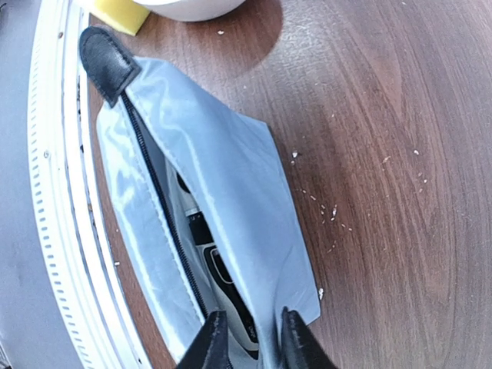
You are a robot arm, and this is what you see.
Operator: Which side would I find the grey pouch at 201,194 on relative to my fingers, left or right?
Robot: left
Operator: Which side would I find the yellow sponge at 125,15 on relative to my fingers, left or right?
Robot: left
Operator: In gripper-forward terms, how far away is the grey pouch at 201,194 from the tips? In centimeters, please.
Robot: about 1.5 centimeters
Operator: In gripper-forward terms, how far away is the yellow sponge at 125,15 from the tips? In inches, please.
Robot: about 6.8 inches
